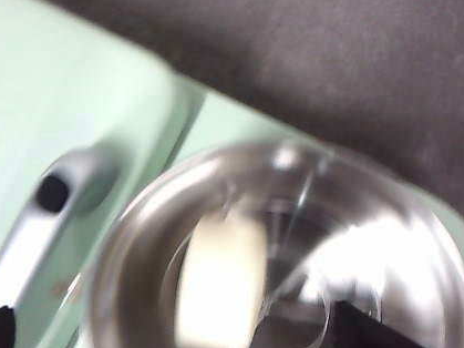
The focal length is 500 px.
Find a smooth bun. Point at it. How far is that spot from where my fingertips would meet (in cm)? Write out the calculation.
Where the fingertips would meet: pixel (177, 320), depth ≈ 12.3 cm
Smooth bun: pixel (218, 282), depth ≈ 21.1 cm
Ahead = object depth − fingertip depth = 21.1 − 12.3 = 8.8 cm
Right of the fingertips ≈ 1.8 cm
Down from the fingertips ≈ 0.5 cm
Total distance = √(ahead² + right² + down²) = √(8.8² + 1.8² + 0.5²) = 9.0 cm
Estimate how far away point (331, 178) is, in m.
0.198
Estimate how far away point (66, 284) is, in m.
0.270
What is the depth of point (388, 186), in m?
0.185
